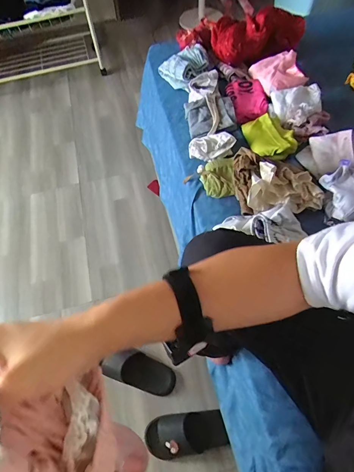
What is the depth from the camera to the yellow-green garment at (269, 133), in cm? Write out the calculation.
Edge pixels: (261, 115), (283, 159)
Physical size parallel to the image plane ≈ 13.3 cm
Size in the image = √((283 − 261)² + (159 − 115)²) = 49 px
Focal length ≈ 300 px
Depth = focal length × physical size ÷ size in the image = 300 × 13.3 ÷ 49 = 81.4 cm
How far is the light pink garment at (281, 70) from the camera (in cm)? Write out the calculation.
Edge pixels: (248, 73), (296, 55)
Physical size parallel to the image plane ≈ 15.5 cm
Size in the image = √((296 − 248)² + (73 − 55)²) = 51 px
Depth = focal length × physical size ÷ size in the image = 300 × 15.5 ÷ 51 = 91.2 cm
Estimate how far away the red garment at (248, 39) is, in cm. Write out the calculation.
Edge pixels: (180, 47), (305, 23)
Physical size parallel to the image plane ≈ 40.9 cm
Size in the image = √((305 − 180)² + (47 − 23)²) = 127 px
Depth = focal length × physical size ÷ size in the image = 300 × 40.9 ÷ 127 = 96.6 cm
